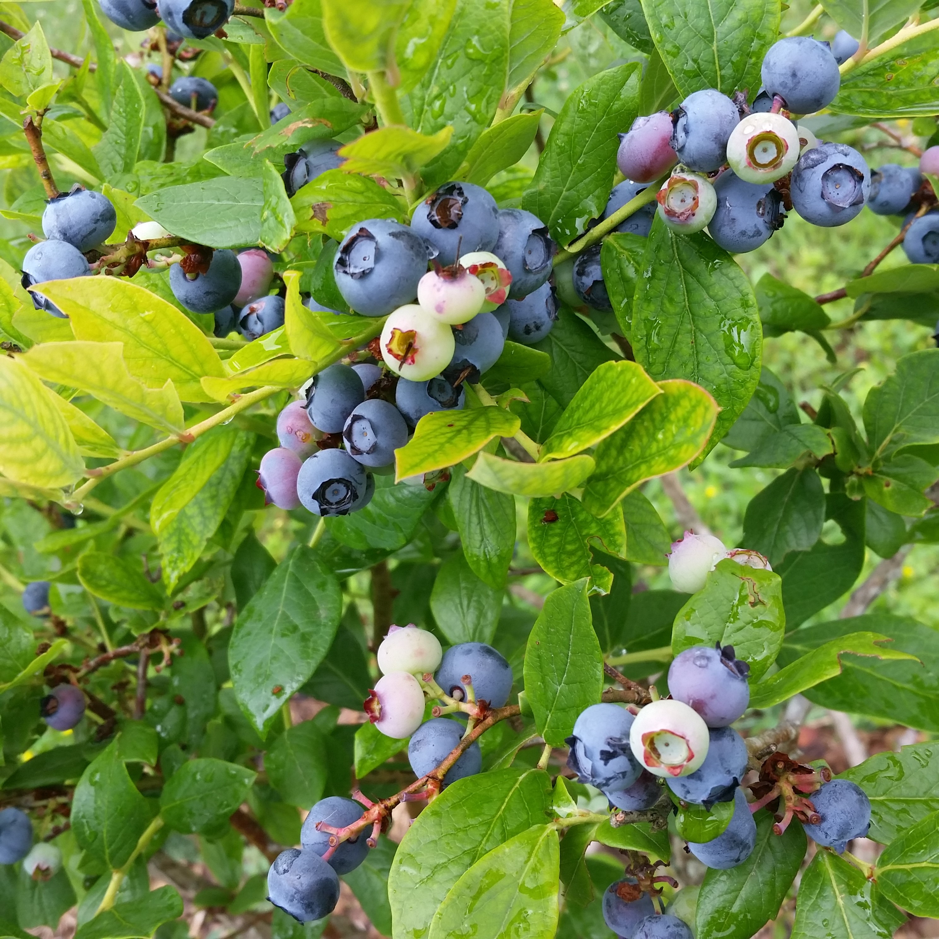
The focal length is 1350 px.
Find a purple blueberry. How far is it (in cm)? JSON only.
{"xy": [457, 221], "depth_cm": 21.4}
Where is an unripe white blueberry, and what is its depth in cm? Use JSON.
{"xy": [669, 738], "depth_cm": 21.4}
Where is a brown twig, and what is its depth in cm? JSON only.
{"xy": [39, 156], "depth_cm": 25.9}
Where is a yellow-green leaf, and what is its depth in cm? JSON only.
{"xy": [138, 332], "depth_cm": 22.8}
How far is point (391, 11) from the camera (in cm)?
18.4
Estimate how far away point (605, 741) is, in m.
0.222
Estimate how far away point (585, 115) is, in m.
0.250
